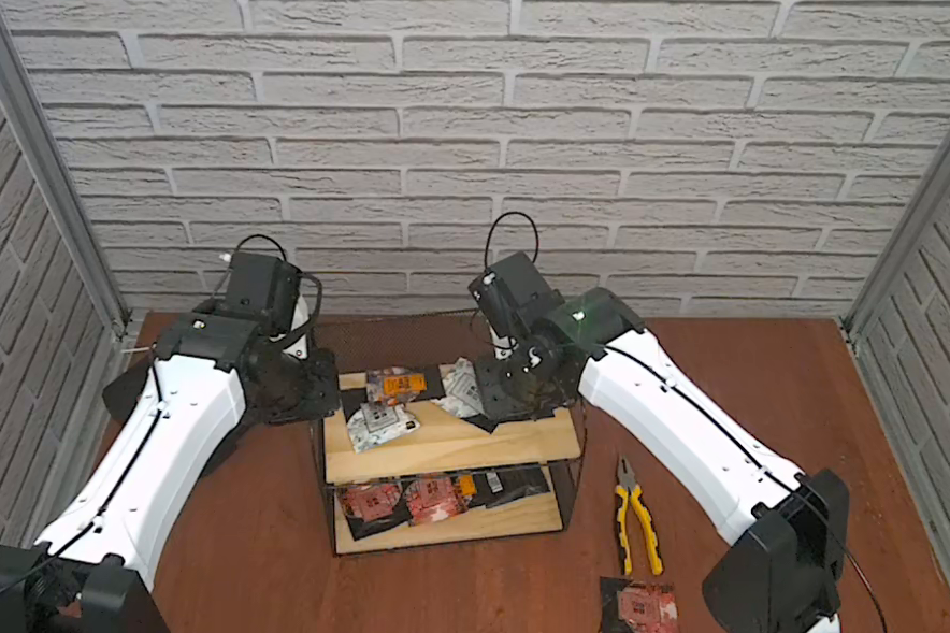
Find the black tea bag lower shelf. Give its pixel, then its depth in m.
(493, 486), 1.010 m
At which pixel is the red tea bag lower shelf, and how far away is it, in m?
(363, 501), 0.994 m
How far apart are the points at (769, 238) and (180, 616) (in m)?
0.962
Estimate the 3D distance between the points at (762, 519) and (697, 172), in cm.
66.4
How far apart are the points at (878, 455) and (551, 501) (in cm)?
46.9
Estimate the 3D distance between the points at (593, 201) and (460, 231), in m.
0.196
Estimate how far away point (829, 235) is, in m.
1.150
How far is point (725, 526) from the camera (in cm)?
57.2
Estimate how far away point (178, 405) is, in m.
0.553
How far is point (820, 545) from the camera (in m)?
0.598
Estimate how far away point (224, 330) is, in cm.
60.6
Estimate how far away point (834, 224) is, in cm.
113.1
